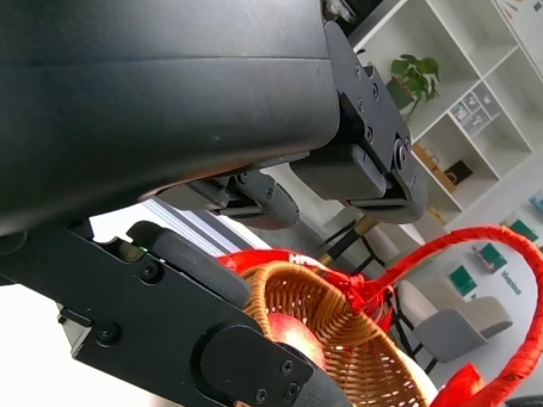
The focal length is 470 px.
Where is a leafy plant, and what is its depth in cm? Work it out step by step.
Pixel: (415, 79)
Endpoints: (400, 57), (428, 100)
Size in the image = sqrt((428 - 400)^2 + (100 - 57)^2) = 51 px
True size: about 40.1 cm
Depth = focal length * true size / size in the image = 470 * 40.1 / 51 = 369.5 cm
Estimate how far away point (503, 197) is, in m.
3.745
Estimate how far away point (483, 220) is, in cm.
376.5
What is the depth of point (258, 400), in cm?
10.7
